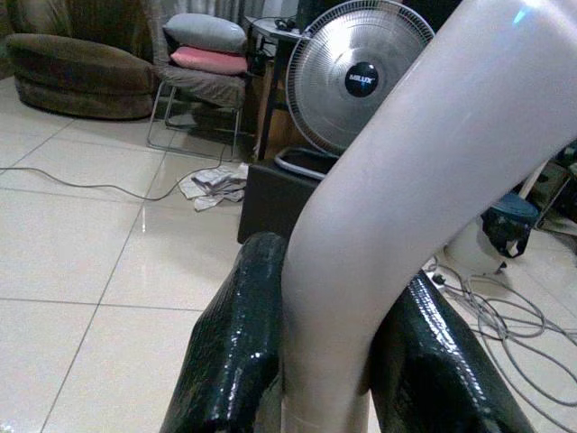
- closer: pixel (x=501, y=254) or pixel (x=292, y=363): pixel (x=292, y=363)
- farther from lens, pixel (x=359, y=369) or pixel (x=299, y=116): pixel (x=299, y=116)
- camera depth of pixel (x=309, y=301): 64 millimeters
